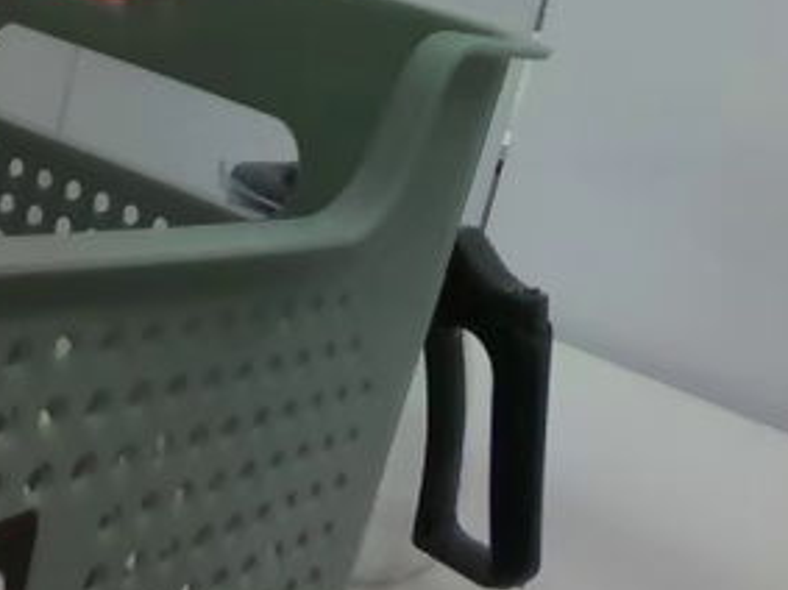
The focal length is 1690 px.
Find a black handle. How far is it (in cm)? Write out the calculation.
Pixel: (485, 301)
Opposite edges: (476, 582), (492, 245)
Size in pixels = sqrt((492 - 476)^2 + (582 - 245)^2) = 337 px
Real size ≈ 10.3 cm
Distance = focal length * real size / size in pixels = 1690 * 10.3 / 337 = 51.7 cm
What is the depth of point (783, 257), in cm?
88.8
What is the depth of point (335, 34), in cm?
41.2
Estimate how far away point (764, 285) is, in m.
0.892
